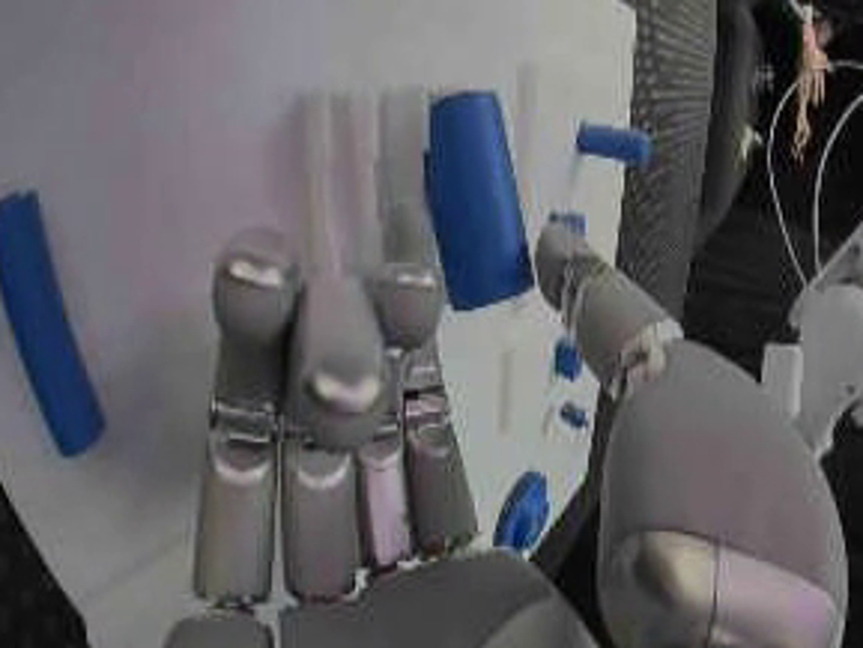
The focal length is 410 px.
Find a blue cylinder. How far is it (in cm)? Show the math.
Location: (482, 192)
Opposite edges: (432, 208), (517, 192)
Apparent size = sqrt((517 - 432)^2 + (208 - 192)^2) = 86 px
Physical size: about 2.9 cm
Distance = focal length * physical size / apparent size = 410 * 2.9 / 86 = 13.8 cm
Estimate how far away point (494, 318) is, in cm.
21.2
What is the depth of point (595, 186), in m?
0.27
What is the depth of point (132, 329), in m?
0.09
